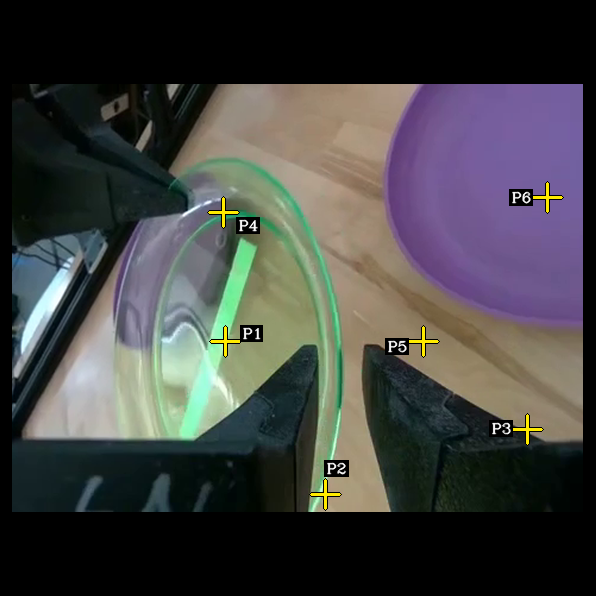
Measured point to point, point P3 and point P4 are 0.163 m apart.
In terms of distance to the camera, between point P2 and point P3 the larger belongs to point P2.
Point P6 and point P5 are 0.093 m apart.
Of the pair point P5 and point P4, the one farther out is point P5.
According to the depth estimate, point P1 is 0.177 m from the camera.
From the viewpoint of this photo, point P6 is 0.182 m away.
